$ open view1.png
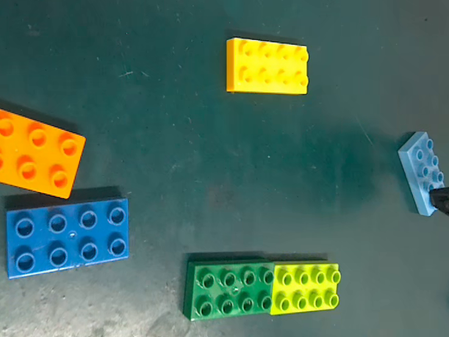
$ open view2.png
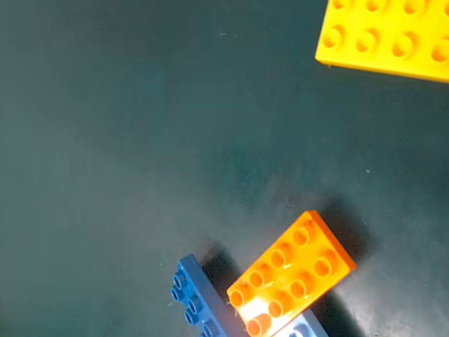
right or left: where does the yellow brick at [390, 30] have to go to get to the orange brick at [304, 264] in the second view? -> Left
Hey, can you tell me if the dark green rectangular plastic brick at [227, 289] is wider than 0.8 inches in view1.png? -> Yep
